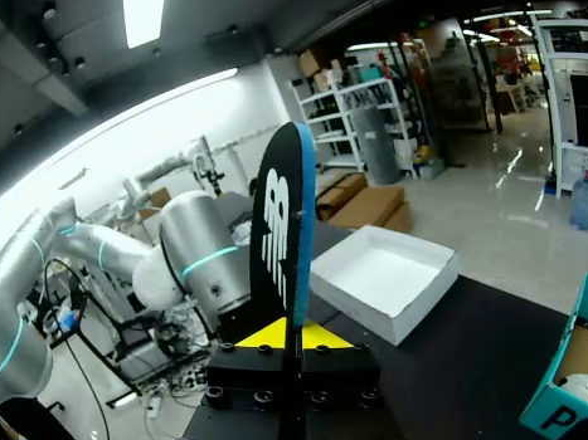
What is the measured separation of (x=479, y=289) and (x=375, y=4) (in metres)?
4.01

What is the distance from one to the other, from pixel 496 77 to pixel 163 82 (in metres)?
7.06

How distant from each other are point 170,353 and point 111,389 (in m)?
0.82

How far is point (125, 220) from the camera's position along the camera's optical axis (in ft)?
4.65

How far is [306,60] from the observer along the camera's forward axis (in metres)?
4.41

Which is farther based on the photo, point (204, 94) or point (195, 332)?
point (204, 94)

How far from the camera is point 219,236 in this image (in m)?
0.40

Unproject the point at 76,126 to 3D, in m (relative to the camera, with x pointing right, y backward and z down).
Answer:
(-3.850, -3.327, -1.681)

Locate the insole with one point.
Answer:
(282, 231)

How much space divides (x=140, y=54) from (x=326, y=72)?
10.483 feet

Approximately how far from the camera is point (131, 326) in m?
1.59

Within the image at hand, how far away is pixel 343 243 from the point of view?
35.00 inches

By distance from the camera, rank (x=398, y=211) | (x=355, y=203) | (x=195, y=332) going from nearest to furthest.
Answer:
(x=195, y=332) → (x=398, y=211) → (x=355, y=203)

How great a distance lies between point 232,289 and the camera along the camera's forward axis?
374 millimetres

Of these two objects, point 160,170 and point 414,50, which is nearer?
point 160,170

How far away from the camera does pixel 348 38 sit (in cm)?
434.6

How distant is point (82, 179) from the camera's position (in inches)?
142.17

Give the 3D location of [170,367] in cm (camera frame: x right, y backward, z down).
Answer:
(-92.9, -162.5, 110.6)
